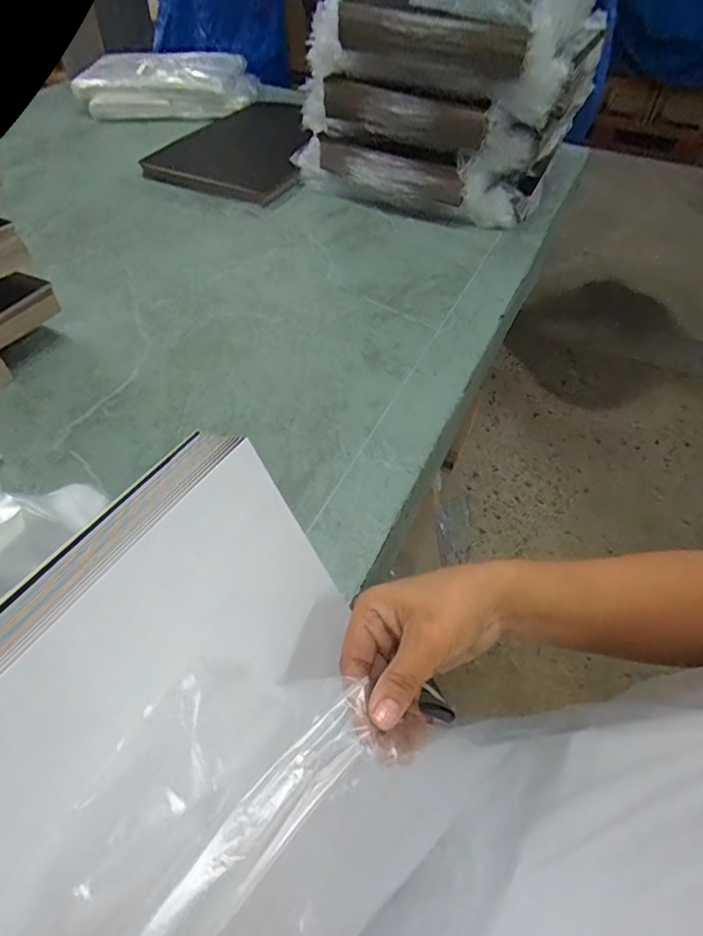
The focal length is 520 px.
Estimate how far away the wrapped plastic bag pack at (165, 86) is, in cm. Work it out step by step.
Edges: (70, 85), (261, 85)
Physical size: about 41.6 cm
Size in pixels = 261 - 70 = 191 px
Depth = focal length * physical size / size in pixels = 520 * 41.6 / 191 = 113.3 cm
